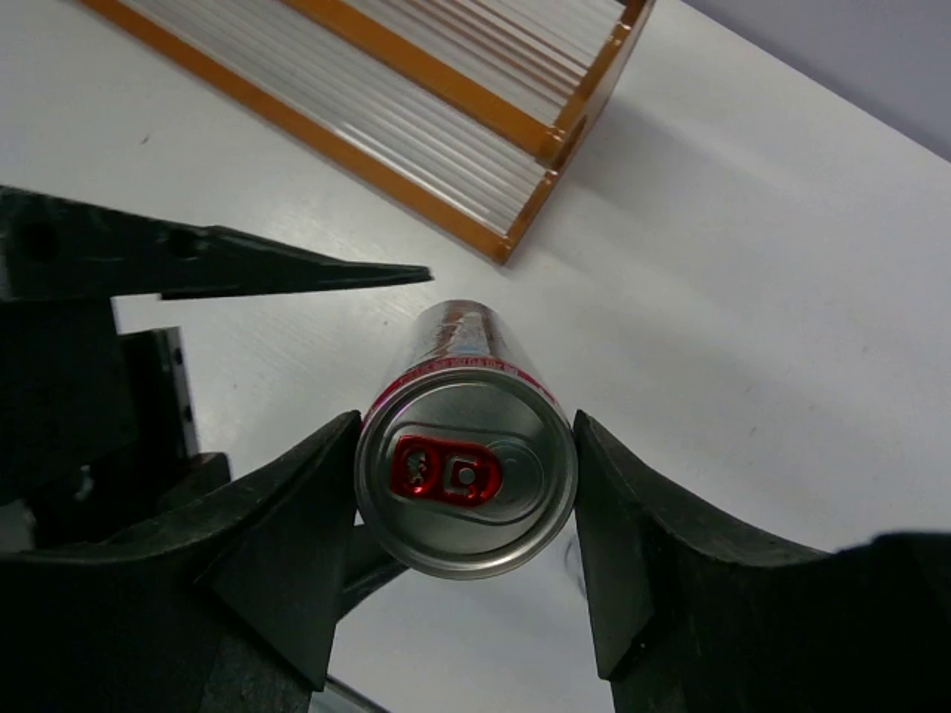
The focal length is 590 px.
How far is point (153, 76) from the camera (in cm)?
53.1
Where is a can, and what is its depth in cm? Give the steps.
Pixel: (467, 459)
Endpoints: (361, 511), (547, 389)
Span in the image = sqrt((547 - 361)^2 + (511 - 389)^2) = 222 px
Real span: about 4.9 cm
Depth = focal length * real span / span in the image = 590 * 4.9 / 222 = 13.0 cm
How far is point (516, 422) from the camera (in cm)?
12.8
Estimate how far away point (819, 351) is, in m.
0.54
